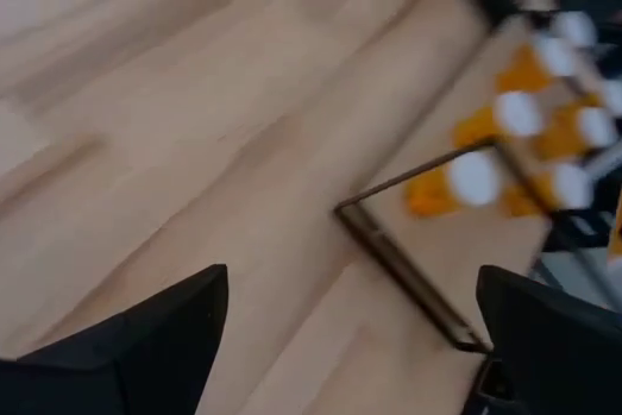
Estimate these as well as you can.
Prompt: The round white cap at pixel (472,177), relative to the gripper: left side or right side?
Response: Right.

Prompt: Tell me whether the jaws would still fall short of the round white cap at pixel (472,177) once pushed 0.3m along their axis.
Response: No.

